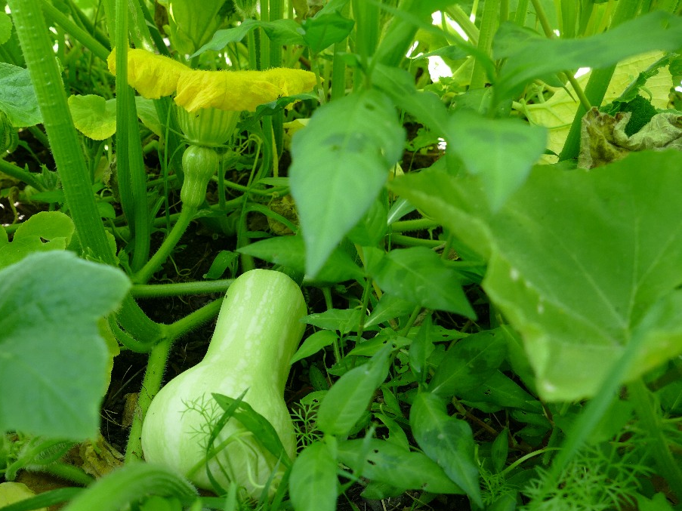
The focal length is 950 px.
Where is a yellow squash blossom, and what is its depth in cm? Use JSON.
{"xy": [211, 84], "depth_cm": 66.7}
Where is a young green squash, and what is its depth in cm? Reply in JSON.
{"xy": [232, 375], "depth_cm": 69.1}
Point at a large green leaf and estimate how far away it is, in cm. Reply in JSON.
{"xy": [4, 363], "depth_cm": 48.5}
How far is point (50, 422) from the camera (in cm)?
46.0
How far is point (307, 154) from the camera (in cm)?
47.4
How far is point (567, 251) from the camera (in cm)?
54.2
